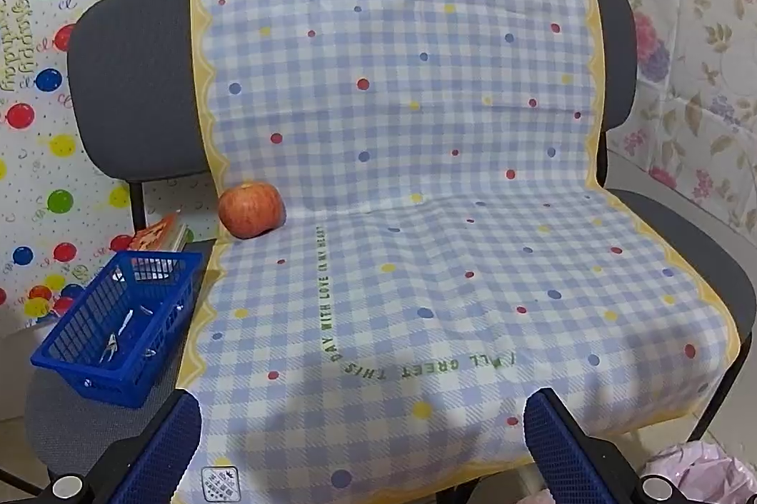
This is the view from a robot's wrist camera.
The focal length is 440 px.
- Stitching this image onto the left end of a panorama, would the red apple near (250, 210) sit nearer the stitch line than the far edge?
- no
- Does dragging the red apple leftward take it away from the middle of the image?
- yes
